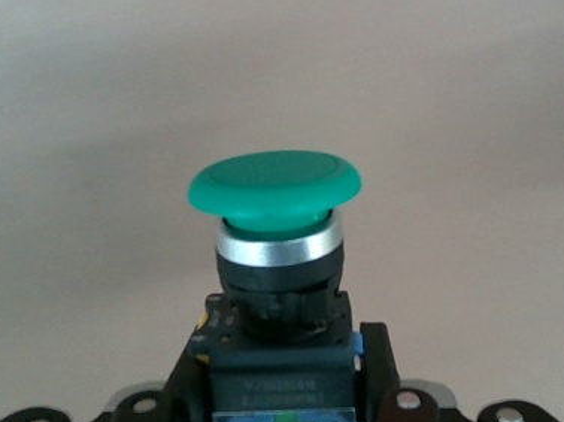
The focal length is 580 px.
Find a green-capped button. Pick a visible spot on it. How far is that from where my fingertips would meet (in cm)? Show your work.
Where the fingertips would meet: at (292, 354), depth ≈ 16.4 cm
Green-capped button: at (266, 193), depth ≈ 12.4 cm
Forward = object depth - fingertip depth = 12.4 - 16.4 = -4.0 cm
Right of the fingertips ≈ -0.3 cm
Down from the fingertips ≈ -5.0 cm
Total distance = √(forward² + right² + down²) = √((-4.0)² + (-0.3)² + (-5.0)²) = 6.4 cm
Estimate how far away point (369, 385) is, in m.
0.126
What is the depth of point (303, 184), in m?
0.127
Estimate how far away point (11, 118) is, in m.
0.295
